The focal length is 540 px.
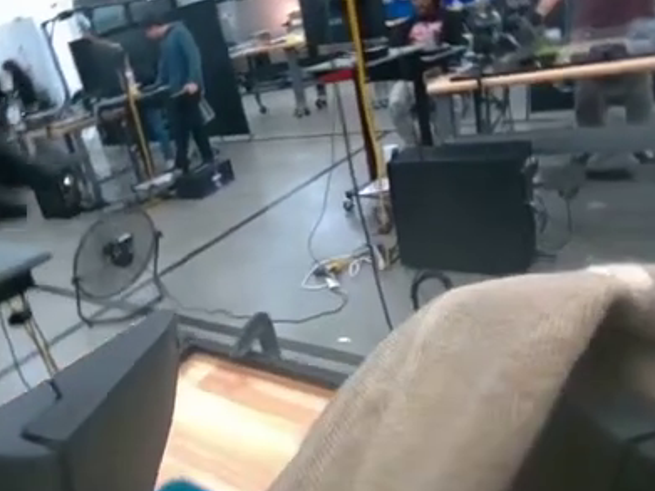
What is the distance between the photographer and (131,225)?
2997mm

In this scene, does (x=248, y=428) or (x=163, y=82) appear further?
(x=163, y=82)

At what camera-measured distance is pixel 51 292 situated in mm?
3487

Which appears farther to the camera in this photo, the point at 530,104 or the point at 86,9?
the point at 86,9

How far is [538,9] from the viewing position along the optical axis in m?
2.996

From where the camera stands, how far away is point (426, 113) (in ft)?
10.631

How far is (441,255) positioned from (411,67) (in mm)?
1190

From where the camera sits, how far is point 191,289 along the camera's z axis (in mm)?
3176

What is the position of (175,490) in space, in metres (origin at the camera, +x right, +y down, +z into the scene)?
(-0.149, 0.238, 0.513)

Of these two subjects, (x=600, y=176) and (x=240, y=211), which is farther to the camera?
(x=240, y=211)

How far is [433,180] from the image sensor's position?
261.7 cm

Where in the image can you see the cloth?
[520,389]

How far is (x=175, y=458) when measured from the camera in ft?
2.119

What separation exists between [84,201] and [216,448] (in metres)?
4.940

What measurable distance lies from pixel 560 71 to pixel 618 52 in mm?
261

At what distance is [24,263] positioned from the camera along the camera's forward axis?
970 mm

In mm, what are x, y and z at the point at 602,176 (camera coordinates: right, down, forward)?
(1496, -379, 3173)

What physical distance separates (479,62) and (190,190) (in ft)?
9.627
